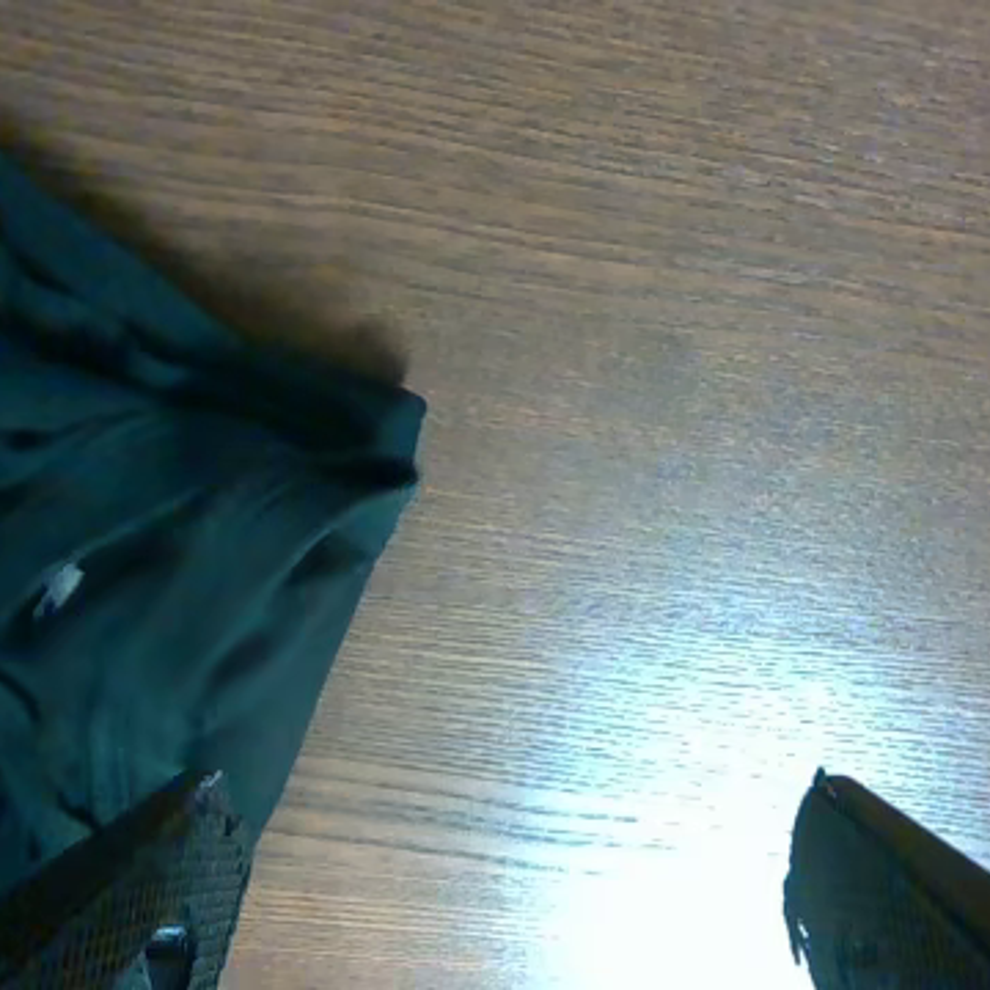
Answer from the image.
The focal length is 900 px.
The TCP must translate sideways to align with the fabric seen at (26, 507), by 12.3 centimetres left.
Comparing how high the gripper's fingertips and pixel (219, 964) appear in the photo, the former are higher.
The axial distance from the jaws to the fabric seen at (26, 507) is 12.7 centimetres.
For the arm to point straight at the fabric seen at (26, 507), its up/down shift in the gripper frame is 2.4 centimetres down.
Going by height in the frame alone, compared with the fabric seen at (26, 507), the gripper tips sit lower.
